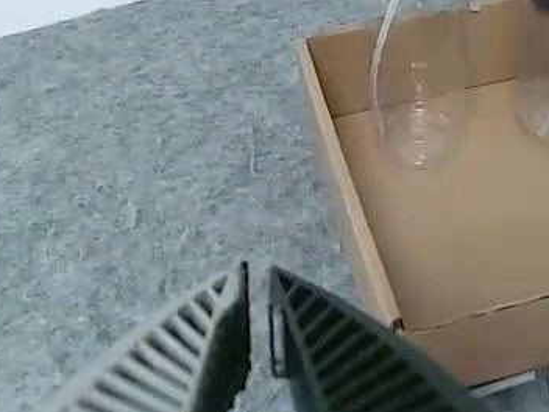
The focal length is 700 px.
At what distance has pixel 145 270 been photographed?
1.139 feet

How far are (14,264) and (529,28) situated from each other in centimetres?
29.1

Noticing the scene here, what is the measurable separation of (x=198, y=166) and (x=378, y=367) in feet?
0.977

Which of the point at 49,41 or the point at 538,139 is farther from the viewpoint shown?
the point at 49,41

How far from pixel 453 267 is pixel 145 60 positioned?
25.2cm

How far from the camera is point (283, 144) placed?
390mm

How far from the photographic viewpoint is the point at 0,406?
315 millimetres

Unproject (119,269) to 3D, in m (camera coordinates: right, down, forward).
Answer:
(-0.075, 0.030, 0.351)

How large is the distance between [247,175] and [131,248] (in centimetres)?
7.0

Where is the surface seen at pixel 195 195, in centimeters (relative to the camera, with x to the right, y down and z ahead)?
(-4.1, -0.5, 37.4)

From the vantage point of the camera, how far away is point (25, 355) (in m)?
0.329

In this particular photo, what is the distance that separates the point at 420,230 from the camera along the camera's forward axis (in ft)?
1.132

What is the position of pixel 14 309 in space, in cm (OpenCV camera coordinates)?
(-12.2, 4.9, 34.7)

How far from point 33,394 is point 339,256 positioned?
14.7 cm

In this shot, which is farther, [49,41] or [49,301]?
[49,41]

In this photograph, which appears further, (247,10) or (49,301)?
(247,10)

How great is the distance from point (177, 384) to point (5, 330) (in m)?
0.269

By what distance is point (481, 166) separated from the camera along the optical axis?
360 millimetres

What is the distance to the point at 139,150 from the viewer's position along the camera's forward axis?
40.6 centimetres

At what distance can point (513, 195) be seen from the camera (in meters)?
0.346

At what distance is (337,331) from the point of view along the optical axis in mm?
111
